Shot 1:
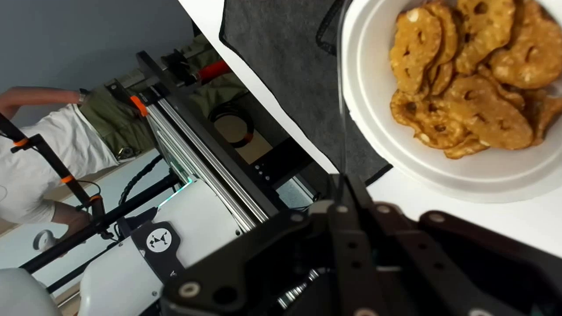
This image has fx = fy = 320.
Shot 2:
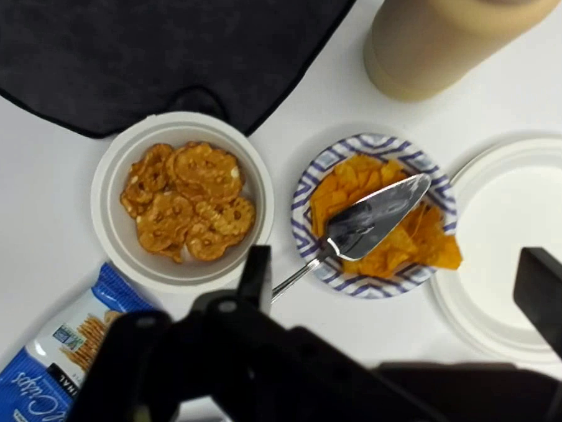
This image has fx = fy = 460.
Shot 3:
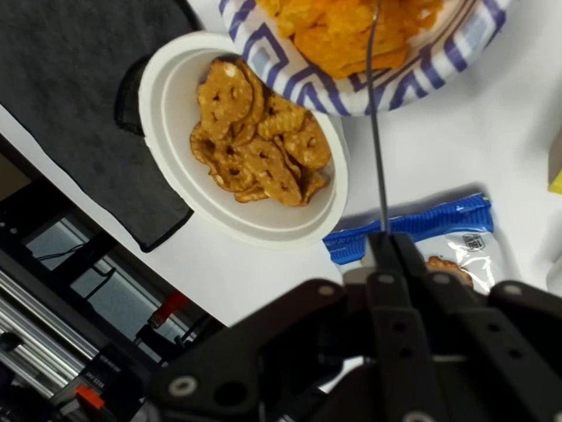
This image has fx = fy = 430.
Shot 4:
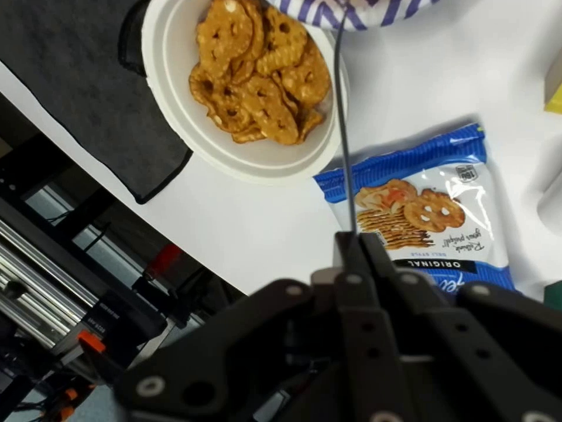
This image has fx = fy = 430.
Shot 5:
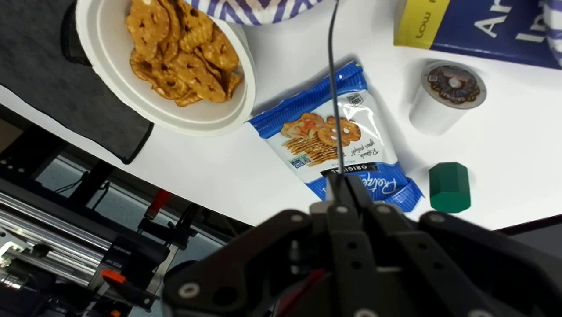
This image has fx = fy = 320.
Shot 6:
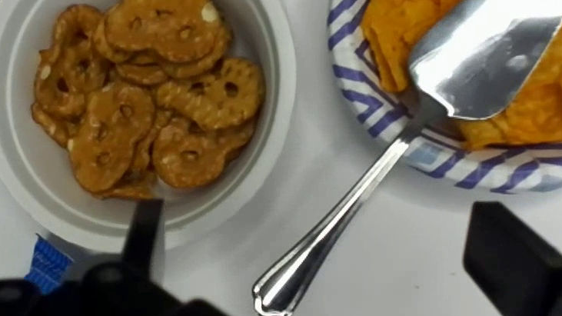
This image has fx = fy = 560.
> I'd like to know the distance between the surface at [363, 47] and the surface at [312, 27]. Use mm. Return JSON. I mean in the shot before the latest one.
{"estimate_mm": 46}
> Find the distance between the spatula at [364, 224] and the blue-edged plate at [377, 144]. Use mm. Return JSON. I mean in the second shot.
{"estimate_mm": 74}
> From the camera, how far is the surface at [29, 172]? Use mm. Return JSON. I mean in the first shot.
{"estimate_mm": 1491}
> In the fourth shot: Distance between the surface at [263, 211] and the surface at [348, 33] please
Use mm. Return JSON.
{"estimate_mm": 210}
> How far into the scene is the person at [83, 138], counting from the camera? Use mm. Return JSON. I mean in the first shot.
{"estimate_mm": 1753}
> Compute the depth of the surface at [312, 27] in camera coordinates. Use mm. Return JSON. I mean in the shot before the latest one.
{"estimate_mm": 271}
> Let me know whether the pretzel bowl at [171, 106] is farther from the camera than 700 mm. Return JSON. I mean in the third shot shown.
{"estimate": false}
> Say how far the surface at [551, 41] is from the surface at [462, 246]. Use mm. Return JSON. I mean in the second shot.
{"estimate_mm": 218}
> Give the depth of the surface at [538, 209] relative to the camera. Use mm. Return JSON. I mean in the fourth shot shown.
{"estimate_mm": 287}
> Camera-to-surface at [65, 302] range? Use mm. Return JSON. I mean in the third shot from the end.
{"estimate_mm": 558}
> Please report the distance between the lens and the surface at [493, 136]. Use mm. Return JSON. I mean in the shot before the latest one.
{"estimate_mm": 304}
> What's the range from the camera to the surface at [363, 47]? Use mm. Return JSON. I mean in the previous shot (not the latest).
{"estimate_mm": 271}
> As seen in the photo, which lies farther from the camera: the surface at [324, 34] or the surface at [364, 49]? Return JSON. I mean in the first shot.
{"estimate": "surface at [324, 34]"}
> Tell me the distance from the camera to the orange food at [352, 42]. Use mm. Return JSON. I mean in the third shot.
{"estimate_mm": 189}
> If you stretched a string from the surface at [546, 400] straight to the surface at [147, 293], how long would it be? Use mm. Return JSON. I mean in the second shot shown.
{"estimate_mm": 414}
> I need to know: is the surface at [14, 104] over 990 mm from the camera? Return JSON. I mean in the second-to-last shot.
{"estimate": false}
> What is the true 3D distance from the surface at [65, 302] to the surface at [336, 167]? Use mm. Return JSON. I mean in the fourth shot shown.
{"estimate_mm": 411}
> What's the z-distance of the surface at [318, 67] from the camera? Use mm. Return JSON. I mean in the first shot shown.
{"estimate_mm": 353}
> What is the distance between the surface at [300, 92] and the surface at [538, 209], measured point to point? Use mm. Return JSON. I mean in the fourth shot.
{"estimate_mm": 177}
